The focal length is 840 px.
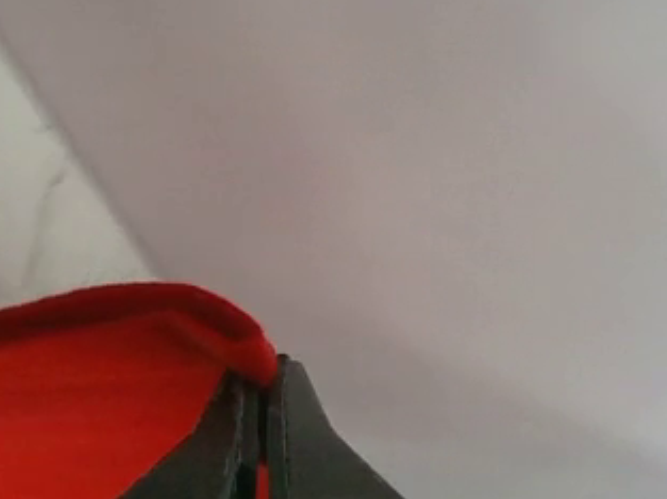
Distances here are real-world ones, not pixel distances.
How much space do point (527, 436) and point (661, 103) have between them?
16.34 inches

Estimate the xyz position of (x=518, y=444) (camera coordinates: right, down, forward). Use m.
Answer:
(0.173, 0.183, 0.793)

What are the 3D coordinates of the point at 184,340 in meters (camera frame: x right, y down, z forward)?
(-0.029, 0.017, 0.158)

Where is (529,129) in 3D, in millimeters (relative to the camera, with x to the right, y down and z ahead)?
(108, -67, 476)

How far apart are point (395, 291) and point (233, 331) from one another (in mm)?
513

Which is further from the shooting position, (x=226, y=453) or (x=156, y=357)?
(x=156, y=357)

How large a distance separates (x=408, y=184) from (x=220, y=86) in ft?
0.45

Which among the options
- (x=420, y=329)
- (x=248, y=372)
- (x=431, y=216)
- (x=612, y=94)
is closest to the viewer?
(x=248, y=372)

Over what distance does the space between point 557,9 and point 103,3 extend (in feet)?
0.88

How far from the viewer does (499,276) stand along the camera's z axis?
1.957 feet

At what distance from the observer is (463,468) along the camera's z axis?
878 mm

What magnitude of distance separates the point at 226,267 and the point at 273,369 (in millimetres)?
584

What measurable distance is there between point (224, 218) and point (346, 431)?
354 mm

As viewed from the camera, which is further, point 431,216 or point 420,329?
point 420,329

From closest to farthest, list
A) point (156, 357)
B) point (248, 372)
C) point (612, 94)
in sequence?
point (248, 372) → point (156, 357) → point (612, 94)

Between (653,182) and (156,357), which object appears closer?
(156,357)

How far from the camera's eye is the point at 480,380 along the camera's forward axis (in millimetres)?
721

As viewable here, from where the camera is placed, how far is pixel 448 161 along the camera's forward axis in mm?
519

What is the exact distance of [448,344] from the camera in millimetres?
691

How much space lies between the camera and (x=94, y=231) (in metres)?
0.62

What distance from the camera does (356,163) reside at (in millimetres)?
549

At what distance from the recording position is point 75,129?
0.59 m

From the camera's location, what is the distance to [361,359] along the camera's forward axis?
763 millimetres
